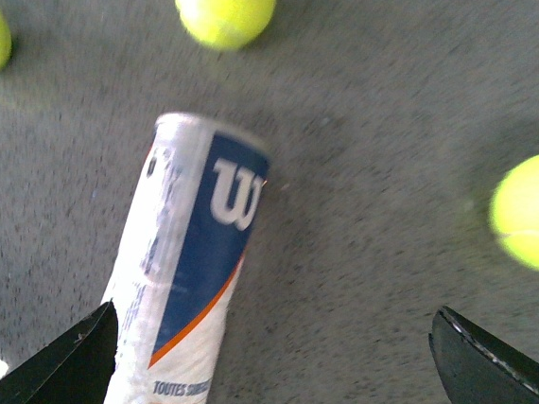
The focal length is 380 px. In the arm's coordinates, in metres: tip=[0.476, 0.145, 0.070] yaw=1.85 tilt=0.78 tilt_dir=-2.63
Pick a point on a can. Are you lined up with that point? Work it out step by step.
Can: pixel (178, 263)
Where the gripper would land, going straight down: (300, 316)
Gap right in the image ≈ -0.057 m
Gap up in the image ≈ 0.026 m
Image right, in the arm's axes = (cos(yaw), sin(yaw)) = (cos(1.85), sin(1.85)) = (-0.276, 0.961)
Image up, in the arm's axes = (-sin(yaw), cos(yaw)) = (-0.961, -0.276)
Move = gap right × image right + gap up × image up = -0.057 × (-0.276, 0.961) + 0.026 × (-0.961, -0.276) = (-0.009, -0.062) m
Target = tip + move = (0.476, 0.145) + (-0.009, -0.062) = (0.467, 0.083) m
Length of the move = √((-0.009)² + (-0.062)²) = 0.063 m
Lined up (within 0.02 m)? 0.063 ≥ 0.02, so no
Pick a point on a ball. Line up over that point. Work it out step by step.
Ball: pixel (224, 25)
Where the gripper would land, going straight down: (300, 316)
Gap right in the image ≈ -0.041 m
Gap up in the image ≈ 0.184 m
Image right, in the arm's axes = (cos(yaw), sin(yaw)) = (cos(1.85), sin(1.85)) = (-0.276, 0.961)
Image up, in the arm's axes = (-sin(yaw), cos(yaw)) = (-0.961, -0.276)
Move = gap right × image right + gap up × image up = -0.041 × (-0.276, 0.961) + 0.184 × (-0.961, -0.276) = (-0.166, -0.090) m
Target = tip + move = (0.476, 0.145) + (-0.166, -0.090) = (0.310, 0.055) m
Length of the move = √((-0.166)² + (-0.090)²) = 0.189 m
Lined up before moving (within 0.02 m)? 0.189 ≥ 0.02, so no
